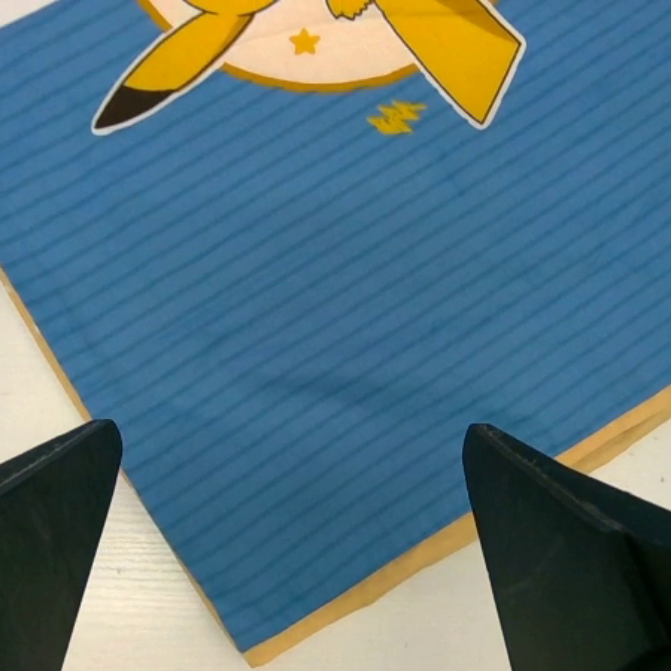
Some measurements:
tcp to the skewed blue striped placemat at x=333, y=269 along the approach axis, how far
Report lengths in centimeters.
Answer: 16.5 centimeters
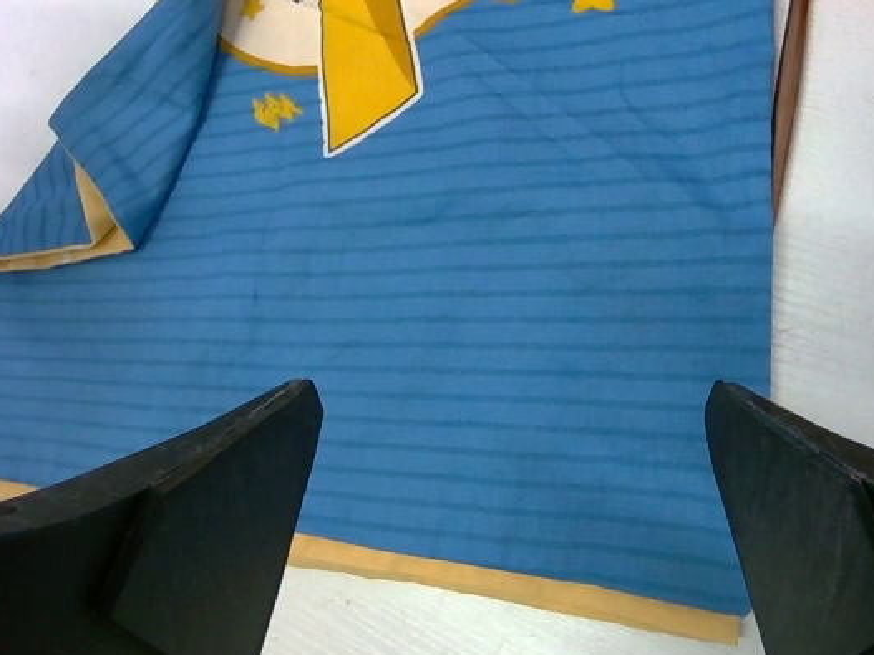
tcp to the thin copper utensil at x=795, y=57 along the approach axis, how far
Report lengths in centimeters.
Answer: 16.5 centimeters
